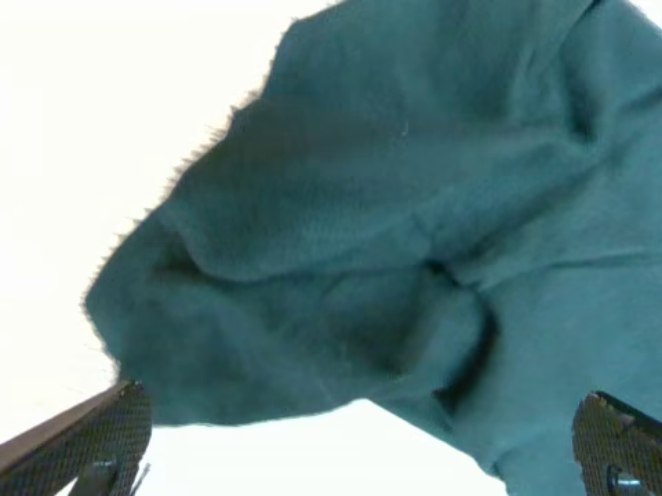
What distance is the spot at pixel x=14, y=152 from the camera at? roughly 20.8 centimetres
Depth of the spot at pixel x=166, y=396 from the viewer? roughly 21.6 centimetres
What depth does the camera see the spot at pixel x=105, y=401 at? roughly 8.4 centimetres
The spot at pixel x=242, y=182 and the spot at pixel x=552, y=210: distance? roughly 13.9 centimetres
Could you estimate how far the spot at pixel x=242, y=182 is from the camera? roughly 19.9 centimetres
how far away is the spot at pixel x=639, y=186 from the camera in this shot roughly 19.5 centimetres
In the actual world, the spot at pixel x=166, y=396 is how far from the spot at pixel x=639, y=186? roughly 24.1 centimetres
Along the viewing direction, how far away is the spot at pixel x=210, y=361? roughly 21.1 centimetres
